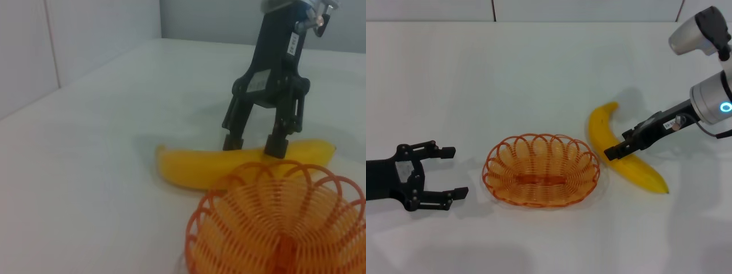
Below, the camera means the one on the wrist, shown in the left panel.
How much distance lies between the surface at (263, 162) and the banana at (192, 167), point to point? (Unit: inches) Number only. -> 2.6
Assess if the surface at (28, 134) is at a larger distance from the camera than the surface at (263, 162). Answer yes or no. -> yes
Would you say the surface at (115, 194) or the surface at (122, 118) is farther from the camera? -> surface at (122, 118)
